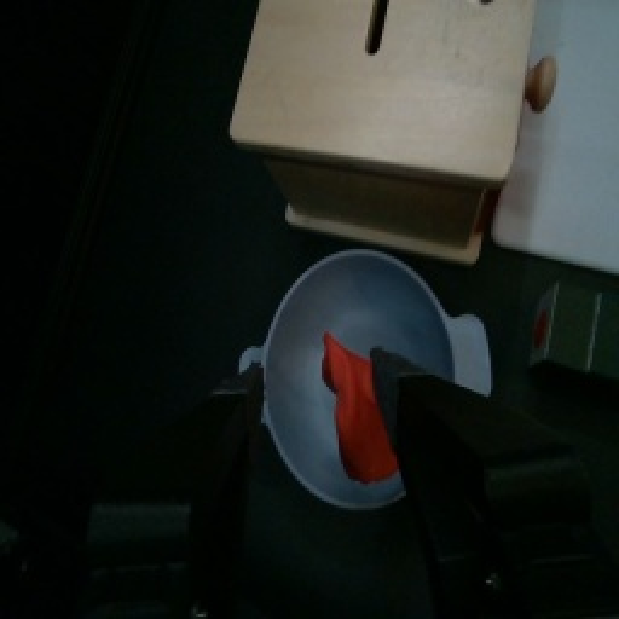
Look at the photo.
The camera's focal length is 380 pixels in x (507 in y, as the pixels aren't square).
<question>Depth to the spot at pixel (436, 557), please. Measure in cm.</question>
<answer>Around 10.0cm.</answer>
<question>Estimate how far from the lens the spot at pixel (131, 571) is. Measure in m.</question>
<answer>Around 0.069m.</answer>
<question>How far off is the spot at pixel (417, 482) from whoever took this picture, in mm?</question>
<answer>Around 113mm.</answer>
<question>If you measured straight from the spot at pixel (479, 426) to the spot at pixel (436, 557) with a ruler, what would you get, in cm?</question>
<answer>Around 3.4cm.</answer>
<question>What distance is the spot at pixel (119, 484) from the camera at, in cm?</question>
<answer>Around 7.4cm.</answer>
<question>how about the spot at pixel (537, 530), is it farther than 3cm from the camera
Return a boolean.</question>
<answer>True</answer>
